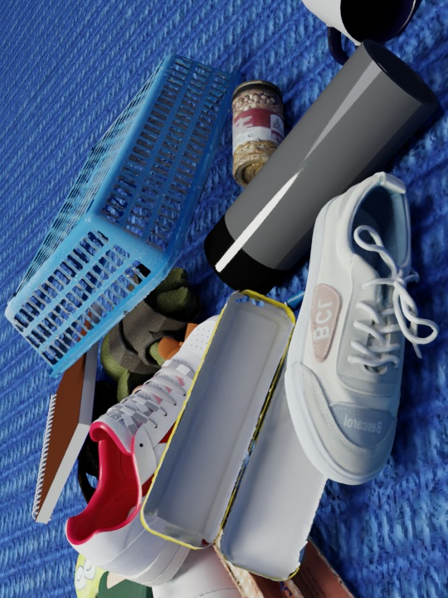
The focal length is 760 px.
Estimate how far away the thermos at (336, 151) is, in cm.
68.3
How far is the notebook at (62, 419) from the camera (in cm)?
90.4
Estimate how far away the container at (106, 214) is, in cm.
86.7
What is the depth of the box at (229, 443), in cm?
59.4
